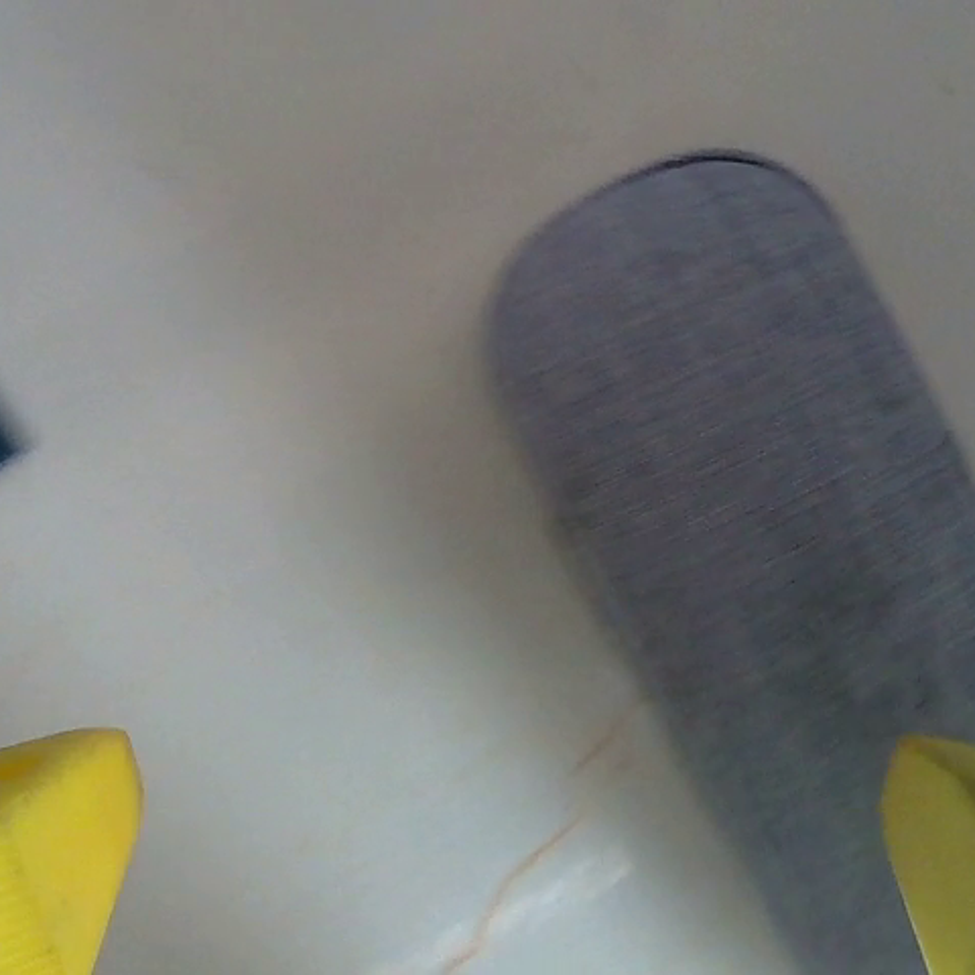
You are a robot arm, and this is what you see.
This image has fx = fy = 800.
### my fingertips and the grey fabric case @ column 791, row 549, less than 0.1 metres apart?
Yes.

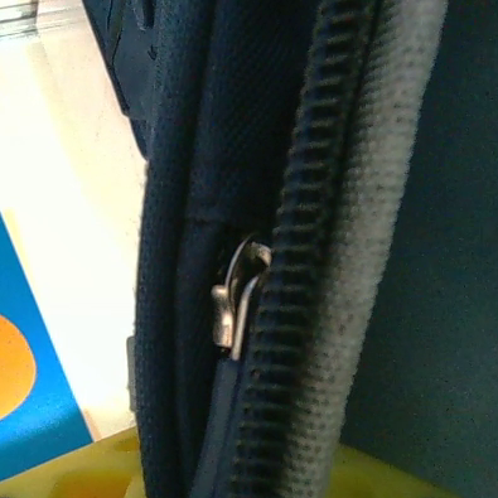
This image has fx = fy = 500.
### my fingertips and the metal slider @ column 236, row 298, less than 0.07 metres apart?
Yes.

